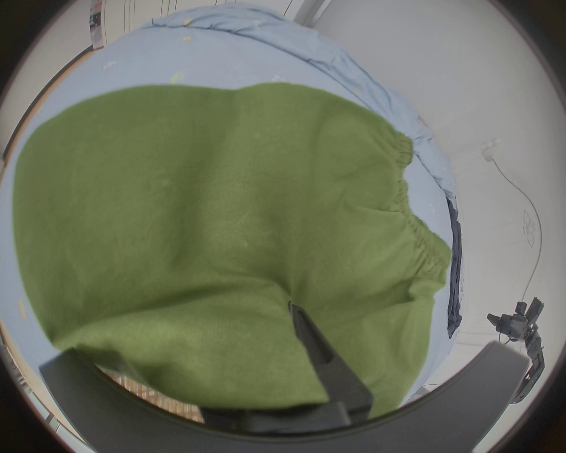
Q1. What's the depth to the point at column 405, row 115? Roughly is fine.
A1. It's 39 centimeters away.

